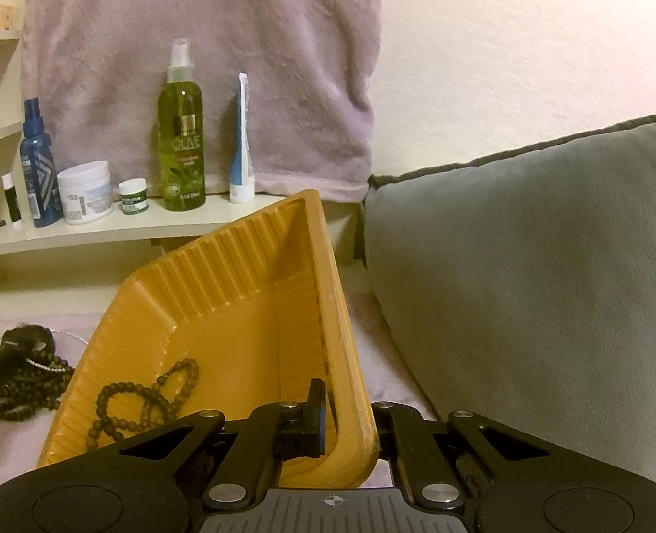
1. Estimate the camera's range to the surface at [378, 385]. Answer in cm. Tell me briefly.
Seen from the camera, the surface at [378, 385] lies at a depth of 29.3 centimetres.
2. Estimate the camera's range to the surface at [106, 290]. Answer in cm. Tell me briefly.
Seen from the camera, the surface at [106, 290] lies at a depth of 40.3 centimetres.
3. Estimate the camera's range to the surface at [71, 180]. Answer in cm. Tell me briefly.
Seen from the camera, the surface at [71, 180] lies at a depth of 30.8 centimetres.
